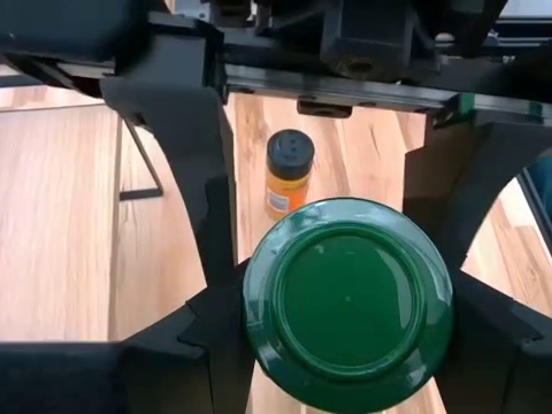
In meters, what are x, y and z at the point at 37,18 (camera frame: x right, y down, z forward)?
(-0.053, -0.042, 0.087)

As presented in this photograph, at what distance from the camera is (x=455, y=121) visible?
4.58 inches

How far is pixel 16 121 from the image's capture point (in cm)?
30.3

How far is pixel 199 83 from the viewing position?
9.6cm

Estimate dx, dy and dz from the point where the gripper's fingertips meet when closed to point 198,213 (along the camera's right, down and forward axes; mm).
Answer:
(-40, -18, 1)

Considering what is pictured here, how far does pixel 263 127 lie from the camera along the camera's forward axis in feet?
1.629

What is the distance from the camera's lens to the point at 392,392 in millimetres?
71

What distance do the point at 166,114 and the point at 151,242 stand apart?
1.117ft

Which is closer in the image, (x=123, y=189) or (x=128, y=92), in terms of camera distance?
(x=128, y=92)

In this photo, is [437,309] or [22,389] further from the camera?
[437,309]

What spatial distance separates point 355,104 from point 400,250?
2.52 inches

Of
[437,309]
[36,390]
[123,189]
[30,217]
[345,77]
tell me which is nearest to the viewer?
[36,390]

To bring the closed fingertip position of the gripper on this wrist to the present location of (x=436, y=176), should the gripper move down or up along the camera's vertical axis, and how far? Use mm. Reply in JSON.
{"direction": "up", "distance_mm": 30}

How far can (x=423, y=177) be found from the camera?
5.17 inches

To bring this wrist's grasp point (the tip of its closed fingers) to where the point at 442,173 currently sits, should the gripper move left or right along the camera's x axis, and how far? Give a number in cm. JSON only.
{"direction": "right", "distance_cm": 3.6}

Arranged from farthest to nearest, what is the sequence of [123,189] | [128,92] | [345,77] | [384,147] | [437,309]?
[384,147] > [123,189] > [345,77] > [128,92] > [437,309]

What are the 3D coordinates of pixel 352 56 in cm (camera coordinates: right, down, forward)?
(1.9, -3.7, 9.1)

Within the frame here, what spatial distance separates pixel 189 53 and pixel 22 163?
0.812 feet

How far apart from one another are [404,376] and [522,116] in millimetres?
81

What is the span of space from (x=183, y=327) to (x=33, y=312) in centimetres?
21.7

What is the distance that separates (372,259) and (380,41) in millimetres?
52

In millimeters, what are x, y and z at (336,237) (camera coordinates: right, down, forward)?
(13, 7, 79)

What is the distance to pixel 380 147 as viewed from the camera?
0.488 meters

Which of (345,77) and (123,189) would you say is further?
(123,189)

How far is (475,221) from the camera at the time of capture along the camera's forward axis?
110 mm

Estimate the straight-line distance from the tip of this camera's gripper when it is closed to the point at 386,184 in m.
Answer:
0.375

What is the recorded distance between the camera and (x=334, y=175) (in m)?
0.464
